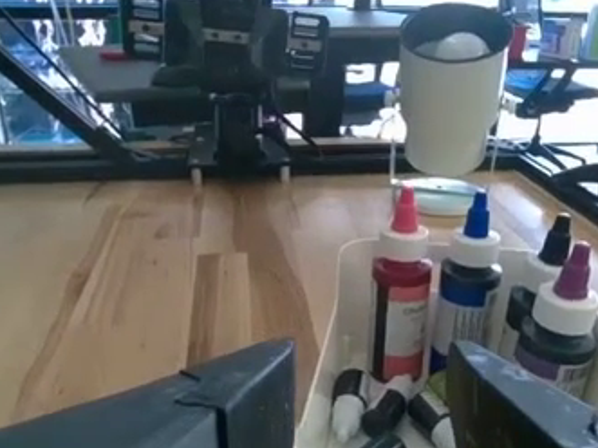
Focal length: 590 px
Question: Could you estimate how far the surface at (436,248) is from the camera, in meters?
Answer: ~0.335 m

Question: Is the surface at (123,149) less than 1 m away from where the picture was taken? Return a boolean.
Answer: true

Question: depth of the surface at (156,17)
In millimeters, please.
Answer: ~540 mm

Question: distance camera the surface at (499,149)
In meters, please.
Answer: ~0.792 m

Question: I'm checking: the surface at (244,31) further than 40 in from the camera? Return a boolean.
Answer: false

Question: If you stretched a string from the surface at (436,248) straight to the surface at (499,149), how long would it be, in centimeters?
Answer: ~51.0 cm

